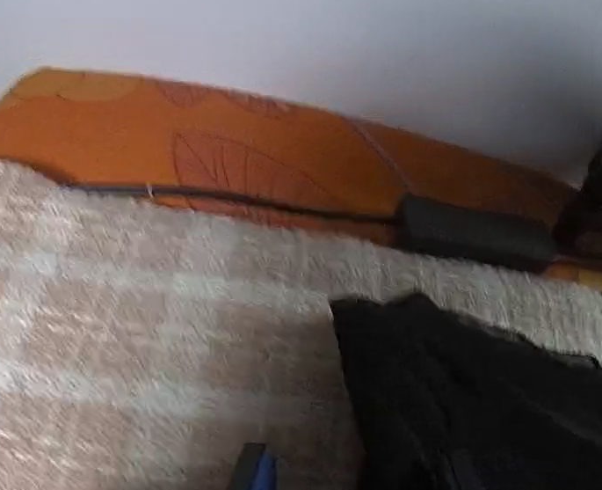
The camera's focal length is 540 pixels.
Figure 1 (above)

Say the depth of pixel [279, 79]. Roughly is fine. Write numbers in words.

Two hundred thirty-three millimetres

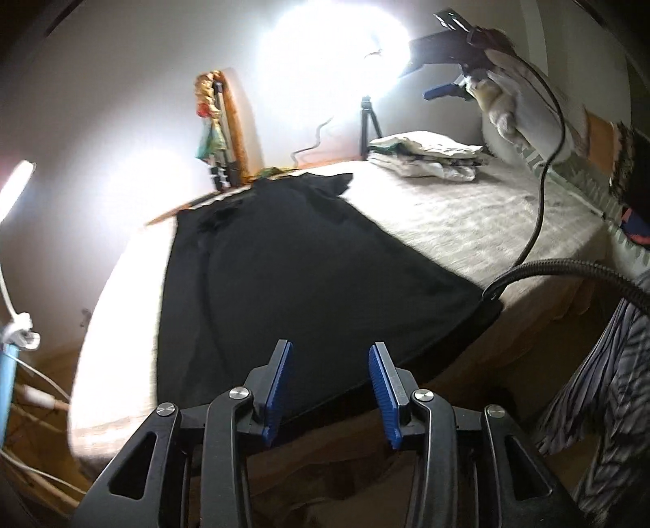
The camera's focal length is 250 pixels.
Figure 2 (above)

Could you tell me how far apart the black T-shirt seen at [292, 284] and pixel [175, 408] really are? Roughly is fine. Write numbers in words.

Two hundred one millimetres

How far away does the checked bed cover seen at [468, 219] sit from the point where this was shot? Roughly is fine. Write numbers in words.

Three hundred thirty-four millimetres

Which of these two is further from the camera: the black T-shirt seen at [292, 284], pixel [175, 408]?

The black T-shirt seen at [292, 284]

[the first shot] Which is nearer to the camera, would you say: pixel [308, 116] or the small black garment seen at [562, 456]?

The small black garment seen at [562, 456]

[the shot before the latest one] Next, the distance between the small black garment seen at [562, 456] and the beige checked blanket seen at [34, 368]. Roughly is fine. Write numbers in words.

One hundred forty-eight millimetres

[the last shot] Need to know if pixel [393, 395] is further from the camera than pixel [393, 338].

No

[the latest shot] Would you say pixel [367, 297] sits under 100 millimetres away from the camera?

No

